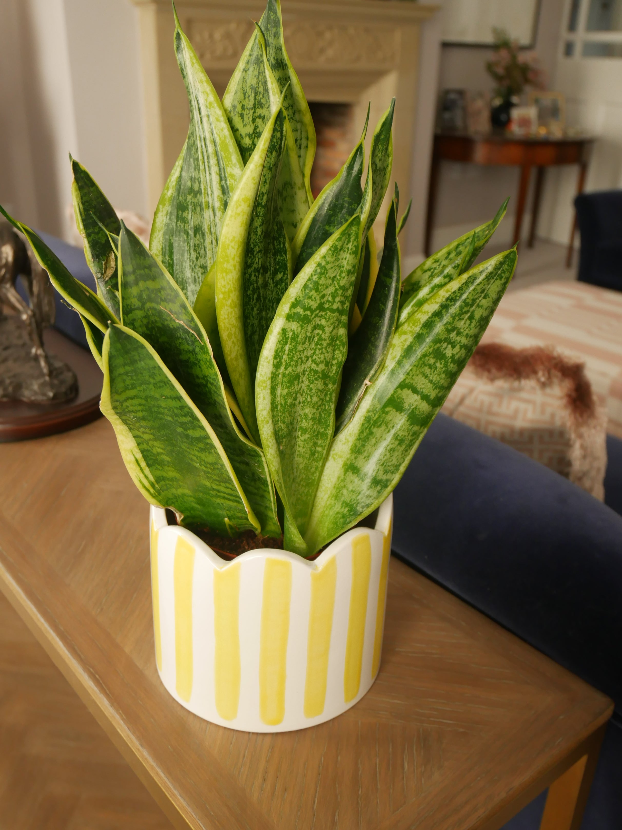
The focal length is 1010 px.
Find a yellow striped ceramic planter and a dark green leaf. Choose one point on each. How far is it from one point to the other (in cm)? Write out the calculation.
Yellow striped ceramic planter: at (270, 626), depth ≈ 66.9 cm
Dark green leaf: at (305, 374), depth ≈ 62.2 cm
Gap in the image plane ≈ 16.8 cm
Depth gap = 66.9 - 62.2 = 4.7 cm
Distance = sqrt(gap in the image plane^2 + depth gap^2) = sqrt(16.8^2 + 4.7^2) = 17.4 cm
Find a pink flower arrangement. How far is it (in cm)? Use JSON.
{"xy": [513, 67], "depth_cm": 368.6}
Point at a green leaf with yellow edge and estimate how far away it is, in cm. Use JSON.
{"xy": [252, 265], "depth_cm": 63.6}
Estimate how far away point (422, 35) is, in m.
3.306
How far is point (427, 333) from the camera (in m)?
0.612
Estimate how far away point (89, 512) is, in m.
0.928
